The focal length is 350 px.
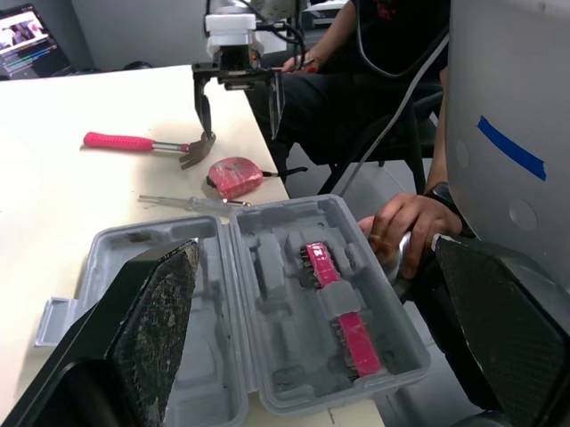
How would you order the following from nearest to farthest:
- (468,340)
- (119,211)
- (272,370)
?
(468,340), (272,370), (119,211)

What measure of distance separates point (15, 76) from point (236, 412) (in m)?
0.981

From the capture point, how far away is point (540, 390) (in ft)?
0.205

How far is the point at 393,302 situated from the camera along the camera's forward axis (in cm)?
27.8

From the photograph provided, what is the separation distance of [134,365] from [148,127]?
19.06 inches

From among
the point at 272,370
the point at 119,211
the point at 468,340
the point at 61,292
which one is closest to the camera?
the point at 468,340

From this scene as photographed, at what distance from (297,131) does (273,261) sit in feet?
2.073

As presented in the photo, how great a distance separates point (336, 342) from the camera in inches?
10.15

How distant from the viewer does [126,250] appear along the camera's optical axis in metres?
0.319

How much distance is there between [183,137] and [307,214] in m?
0.224

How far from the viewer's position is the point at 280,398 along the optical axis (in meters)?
0.214

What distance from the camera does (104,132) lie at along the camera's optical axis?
479 millimetres

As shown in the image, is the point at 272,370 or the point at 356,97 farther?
the point at 356,97

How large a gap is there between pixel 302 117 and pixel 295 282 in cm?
64.6

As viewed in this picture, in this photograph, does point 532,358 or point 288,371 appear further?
point 288,371

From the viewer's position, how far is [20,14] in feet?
2.670

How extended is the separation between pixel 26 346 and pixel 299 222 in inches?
9.52

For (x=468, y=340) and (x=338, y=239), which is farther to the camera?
(x=338, y=239)

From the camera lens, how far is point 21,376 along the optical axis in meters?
0.234

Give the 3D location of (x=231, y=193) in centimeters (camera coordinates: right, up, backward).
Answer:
(-6.4, 2.0, -38.6)

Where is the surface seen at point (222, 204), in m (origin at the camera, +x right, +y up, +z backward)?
(-0.071, 0.008, -0.374)

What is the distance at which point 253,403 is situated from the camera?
22.0 cm

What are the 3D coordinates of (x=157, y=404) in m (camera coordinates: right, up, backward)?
(-0.026, -0.039, -0.069)
